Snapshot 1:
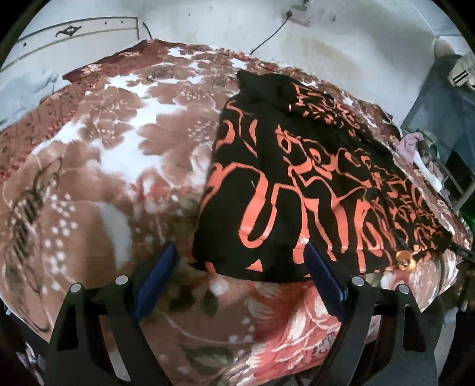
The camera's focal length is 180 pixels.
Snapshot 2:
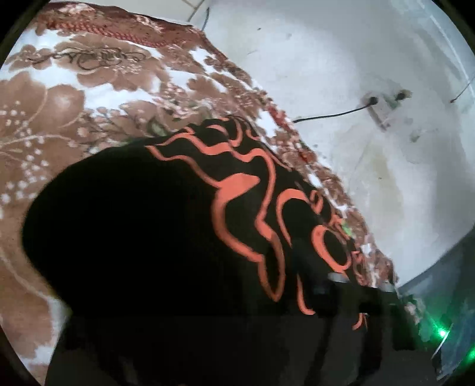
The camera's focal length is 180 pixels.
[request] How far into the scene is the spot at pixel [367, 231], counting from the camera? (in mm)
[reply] 715 millimetres
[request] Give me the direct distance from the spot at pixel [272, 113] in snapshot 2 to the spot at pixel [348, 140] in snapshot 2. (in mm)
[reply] 370 millimetres
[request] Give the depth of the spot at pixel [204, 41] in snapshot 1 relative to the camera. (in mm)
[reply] 800 millimetres
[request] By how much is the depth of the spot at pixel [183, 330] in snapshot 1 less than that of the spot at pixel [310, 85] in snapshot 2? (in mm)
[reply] 545 millimetres
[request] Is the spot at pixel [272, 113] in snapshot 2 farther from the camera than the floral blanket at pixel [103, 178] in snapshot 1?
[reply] Yep
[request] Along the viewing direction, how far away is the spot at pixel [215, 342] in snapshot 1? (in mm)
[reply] 84 millimetres
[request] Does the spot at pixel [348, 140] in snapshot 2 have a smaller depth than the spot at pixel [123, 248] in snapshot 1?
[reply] Nope
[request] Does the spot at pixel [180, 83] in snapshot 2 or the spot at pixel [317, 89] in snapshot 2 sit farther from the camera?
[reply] The spot at pixel [317, 89] in snapshot 2
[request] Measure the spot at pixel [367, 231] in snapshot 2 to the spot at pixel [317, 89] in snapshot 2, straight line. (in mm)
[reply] 694 millimetres
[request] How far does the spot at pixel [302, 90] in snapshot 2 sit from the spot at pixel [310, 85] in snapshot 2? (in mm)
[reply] 40 millimetres
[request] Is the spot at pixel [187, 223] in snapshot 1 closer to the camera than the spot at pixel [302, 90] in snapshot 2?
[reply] Yep
